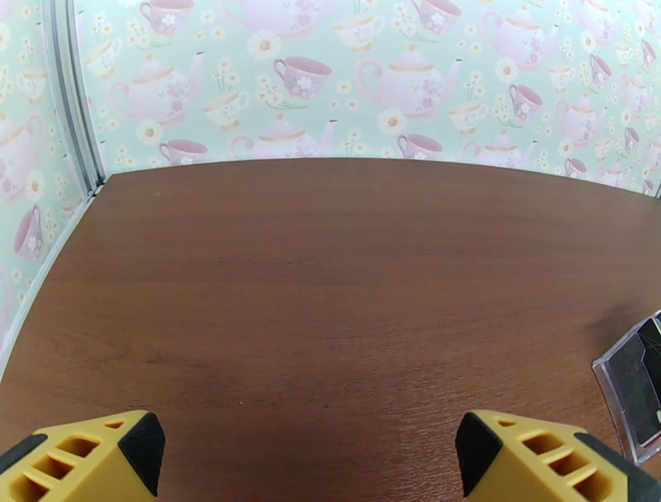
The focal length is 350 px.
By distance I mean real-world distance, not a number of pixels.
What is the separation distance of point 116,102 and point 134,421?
398 mm

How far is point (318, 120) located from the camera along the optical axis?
0.39m

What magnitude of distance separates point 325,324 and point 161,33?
353 millimetres

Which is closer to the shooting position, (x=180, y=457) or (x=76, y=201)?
(x=180, y=457)

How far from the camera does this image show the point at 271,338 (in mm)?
221

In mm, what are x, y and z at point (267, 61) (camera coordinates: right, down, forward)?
(-52, -219, 336)

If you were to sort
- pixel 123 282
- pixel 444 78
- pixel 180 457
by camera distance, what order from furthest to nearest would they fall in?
pixel 444 78 → pixel 123 282 → pixel 180 457

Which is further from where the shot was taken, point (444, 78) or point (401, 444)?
point (444, 78)

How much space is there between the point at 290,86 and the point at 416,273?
25.0 centimetres

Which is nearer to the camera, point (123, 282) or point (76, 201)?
point (123, 282)

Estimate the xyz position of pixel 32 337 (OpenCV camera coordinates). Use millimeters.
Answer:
(-229, 62, 203)

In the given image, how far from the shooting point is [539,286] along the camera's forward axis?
10.03 inches

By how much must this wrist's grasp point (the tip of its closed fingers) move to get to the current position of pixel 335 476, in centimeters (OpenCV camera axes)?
(0.9, 6.5, 6.6)

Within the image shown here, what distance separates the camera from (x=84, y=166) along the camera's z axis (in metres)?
0.36

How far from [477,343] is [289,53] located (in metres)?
0.34

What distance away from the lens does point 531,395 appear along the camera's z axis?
0.602ft

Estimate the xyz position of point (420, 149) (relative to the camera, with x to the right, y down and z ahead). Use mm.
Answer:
(139, -144, 422)

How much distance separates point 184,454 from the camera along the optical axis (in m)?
0.16

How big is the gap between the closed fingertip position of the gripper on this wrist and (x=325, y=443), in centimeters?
9.5

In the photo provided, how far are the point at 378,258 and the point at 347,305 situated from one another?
56 mm

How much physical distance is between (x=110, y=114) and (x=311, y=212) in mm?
286

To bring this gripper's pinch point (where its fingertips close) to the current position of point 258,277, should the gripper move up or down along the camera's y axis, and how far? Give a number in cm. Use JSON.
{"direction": "up", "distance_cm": 3.5}

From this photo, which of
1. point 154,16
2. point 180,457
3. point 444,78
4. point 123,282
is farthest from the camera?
point 444,78

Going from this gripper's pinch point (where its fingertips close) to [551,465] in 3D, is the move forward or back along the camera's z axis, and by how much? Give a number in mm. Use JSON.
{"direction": "back", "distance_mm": 36}

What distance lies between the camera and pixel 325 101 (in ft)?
1.22

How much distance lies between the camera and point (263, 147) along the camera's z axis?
0.40 m

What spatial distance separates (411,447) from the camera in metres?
0.17
